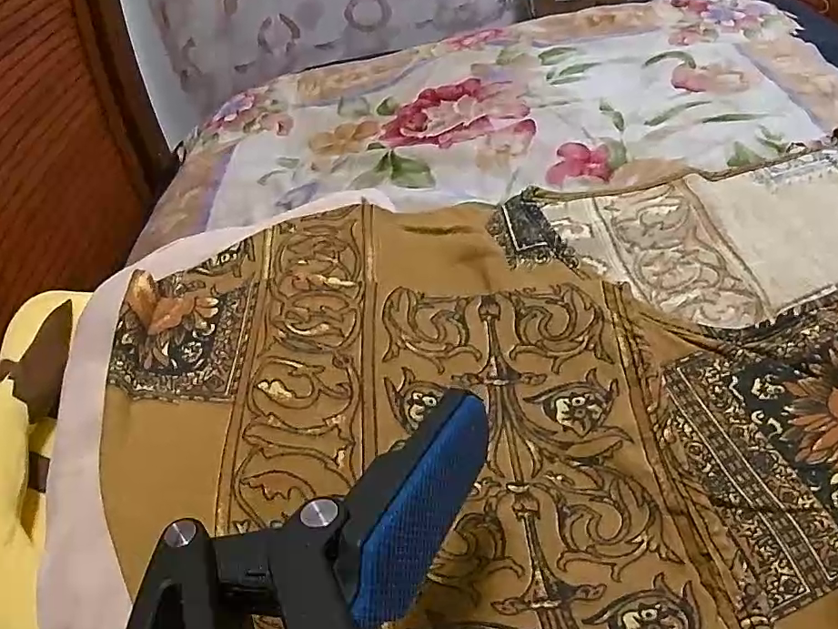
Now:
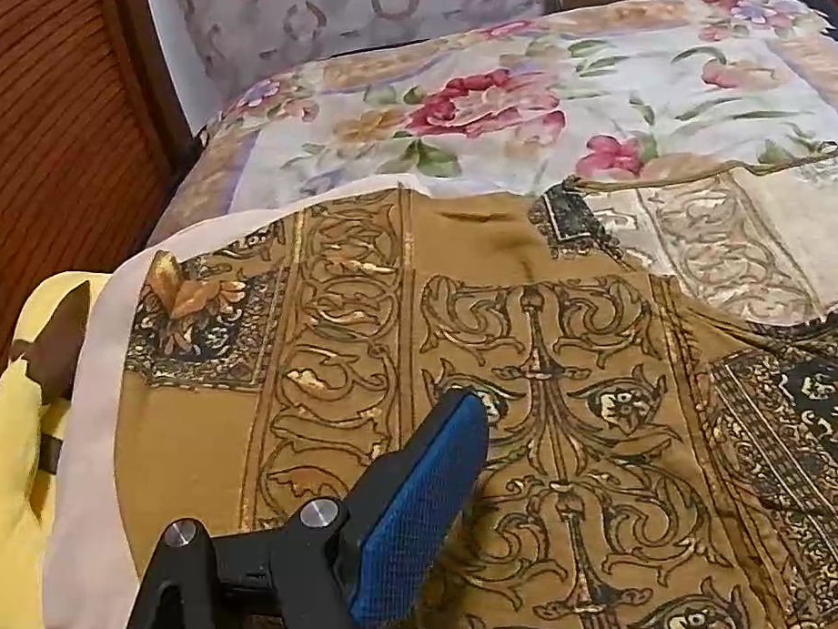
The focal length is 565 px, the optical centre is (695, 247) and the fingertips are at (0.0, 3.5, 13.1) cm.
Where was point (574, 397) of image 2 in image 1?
[530, 402]
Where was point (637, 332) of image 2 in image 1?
[590, 338]
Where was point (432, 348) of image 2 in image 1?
[394, 357]
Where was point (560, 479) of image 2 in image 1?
[517, 480]
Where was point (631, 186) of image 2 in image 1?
[589, 195]
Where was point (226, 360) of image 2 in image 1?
[201, 373]
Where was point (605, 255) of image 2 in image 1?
[561, 264]
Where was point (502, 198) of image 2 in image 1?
[464, 211]
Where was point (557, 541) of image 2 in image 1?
[513, 539]
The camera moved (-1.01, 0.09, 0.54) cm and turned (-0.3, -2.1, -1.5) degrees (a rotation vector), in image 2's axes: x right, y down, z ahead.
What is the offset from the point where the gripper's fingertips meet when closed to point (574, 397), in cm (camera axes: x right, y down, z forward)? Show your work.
Match in image 1: (530, 402)
Lens distortion: too large to triangulate
Depth ~ 15.9 cm
Right of the camera ~ -3.5 cm
Down from the camera ~ 4.4 cm
Offset = (right, down, depth) - fingertips = (-3.5, 4.4, 15.9) - (0.0, 3.5, 13.1) = (-3.5, 0.9, 2.8) cm
Between the fingers? no
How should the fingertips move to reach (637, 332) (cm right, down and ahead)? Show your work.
Match in image 1: (590, 338)
Lens distortion: small
Corrected for the turn = (590, 338) rotated by (0.3, 2.1, 1.5) degrees = (609, 332)
Parallax in x = 609 - 637 = -28 px
Pixels from centre = 609 - 695 = -86 px
Depth = (focal length * move right - pixels from centre * move ahead) / parallax = (565 * (-1.01) - (-86) * 0.54) / (-28) = (-570.65 - (-46.44)) / (-28) = -524.21 / (-28) = 18.7 cm
Right of the camera = (x - centre x) * depth / focal length = (637 - 695) * 18.7 / 565 = -1.9 cm
Down from the camera = (y - centre y) * depth / focal length = (332 - 247) * 18.7 / 565 = 2.8 cm
Offset = (right, down, depth) - fingertips = (-1.9, 2.8, 18.7) - (0.0, 3.5, 13.1) = (-1.9, -0.7, 5.6) cm
Between the fingers? no
